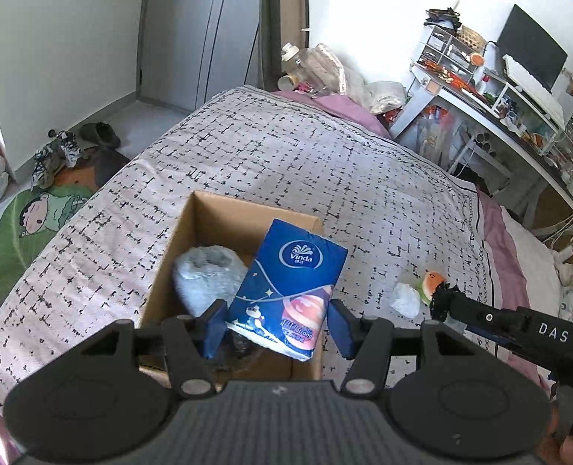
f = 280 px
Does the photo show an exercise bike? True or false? False
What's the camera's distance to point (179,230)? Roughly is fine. 28 cm
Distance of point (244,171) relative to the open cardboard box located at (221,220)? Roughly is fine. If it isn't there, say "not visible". 19 cm
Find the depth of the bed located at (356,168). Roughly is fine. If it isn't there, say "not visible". 59 cm
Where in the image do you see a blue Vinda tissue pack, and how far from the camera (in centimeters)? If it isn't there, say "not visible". (290,284), 14 cm
